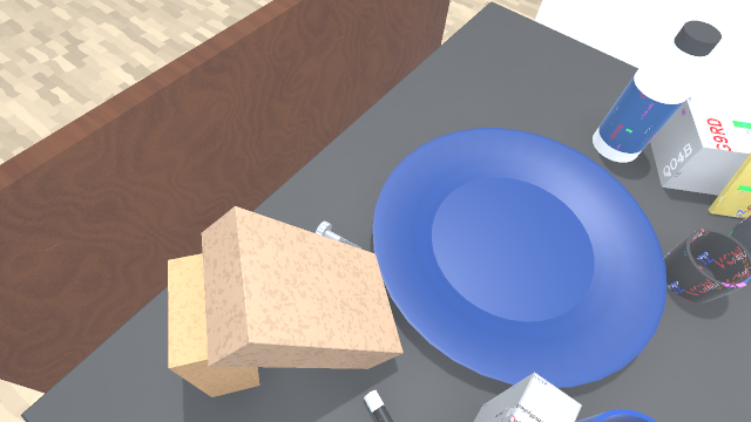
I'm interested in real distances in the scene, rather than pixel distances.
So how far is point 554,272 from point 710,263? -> 14.6 cm
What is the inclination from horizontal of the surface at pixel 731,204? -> 72°
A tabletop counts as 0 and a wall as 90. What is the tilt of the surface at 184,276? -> 0°
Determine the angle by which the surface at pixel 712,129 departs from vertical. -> 90°
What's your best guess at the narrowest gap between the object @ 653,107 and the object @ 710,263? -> 10.6 cm
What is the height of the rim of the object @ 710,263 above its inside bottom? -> 3.8 cm
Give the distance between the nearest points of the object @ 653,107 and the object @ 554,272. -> 3.4 cm
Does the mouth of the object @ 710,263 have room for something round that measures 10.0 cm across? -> No
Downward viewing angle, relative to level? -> 57°
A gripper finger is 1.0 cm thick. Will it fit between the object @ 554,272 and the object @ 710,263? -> No
